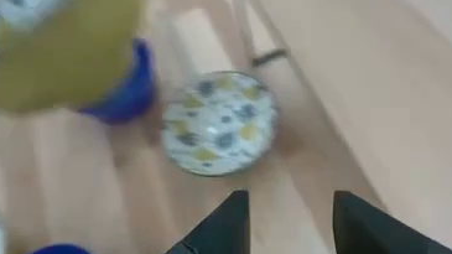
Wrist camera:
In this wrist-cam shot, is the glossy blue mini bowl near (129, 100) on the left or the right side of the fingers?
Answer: left
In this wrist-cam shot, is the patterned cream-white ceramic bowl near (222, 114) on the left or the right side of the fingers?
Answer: left
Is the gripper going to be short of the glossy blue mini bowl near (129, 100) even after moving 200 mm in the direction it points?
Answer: yes
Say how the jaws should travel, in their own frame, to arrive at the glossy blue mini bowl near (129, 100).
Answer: left: 6.0 in, down: 2.7 in, forward: 13.6 in
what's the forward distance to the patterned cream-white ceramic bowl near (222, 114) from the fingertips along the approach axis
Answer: 13.1 in
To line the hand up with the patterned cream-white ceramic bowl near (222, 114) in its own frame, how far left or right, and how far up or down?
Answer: left: 1.8 in, down: 3.2 in
